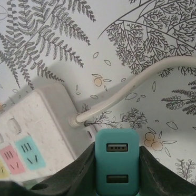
Query: Sideways, where's the white power strip at (3, 145) compared to the fingertips, in m?
Result: 0.129 to the left
Query: how far the teal plug at (117, 179) from gripper fingers
Give it in m. Just the number.
Result: 0.034
Query: Looking down the gripper's axis, how far ahead of the tips is the white power strip at (3, 145), in m? Just the number.
Result: 0.047
